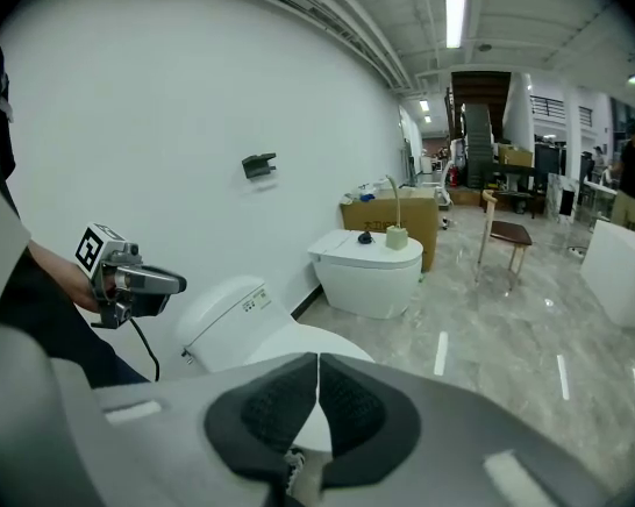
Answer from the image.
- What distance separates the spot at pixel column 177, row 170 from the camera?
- 60.8cm
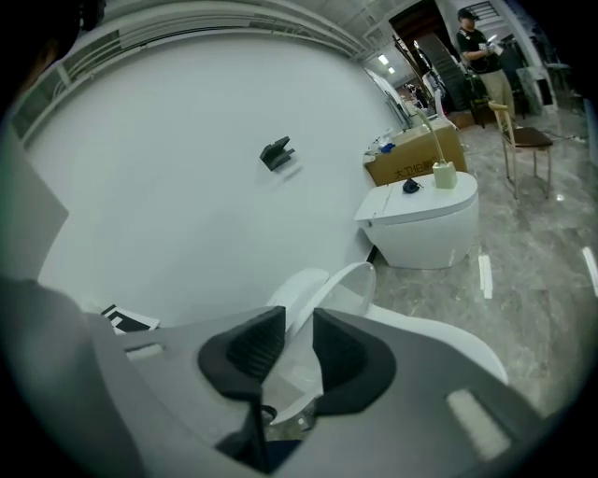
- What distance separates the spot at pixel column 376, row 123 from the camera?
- 157.2cm
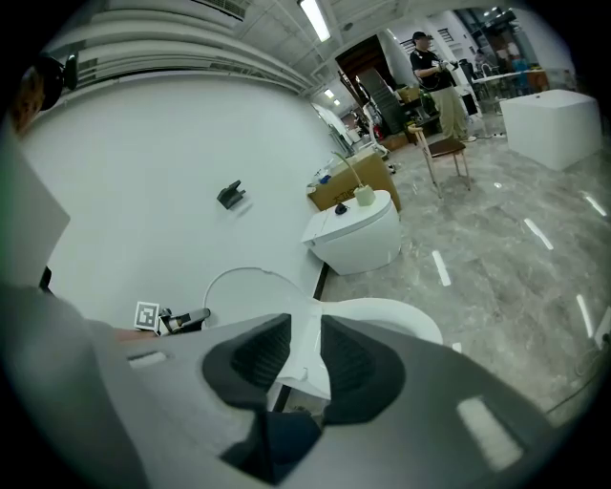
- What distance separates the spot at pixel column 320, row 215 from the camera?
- 124.5cm
